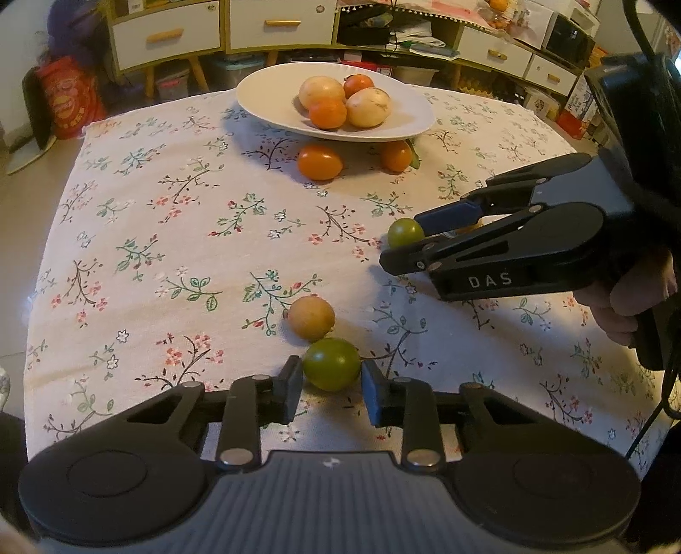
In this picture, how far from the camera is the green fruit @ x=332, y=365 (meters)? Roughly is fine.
About 0.15 meters.
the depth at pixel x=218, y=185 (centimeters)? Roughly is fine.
About 24 centimeters.
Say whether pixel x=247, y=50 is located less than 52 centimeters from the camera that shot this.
No.
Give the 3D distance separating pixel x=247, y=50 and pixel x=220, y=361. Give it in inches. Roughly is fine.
About 43 inches.
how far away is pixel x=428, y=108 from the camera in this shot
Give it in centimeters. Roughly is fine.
About 29 centimeters.
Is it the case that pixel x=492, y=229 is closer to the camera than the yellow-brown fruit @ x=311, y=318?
Yes.
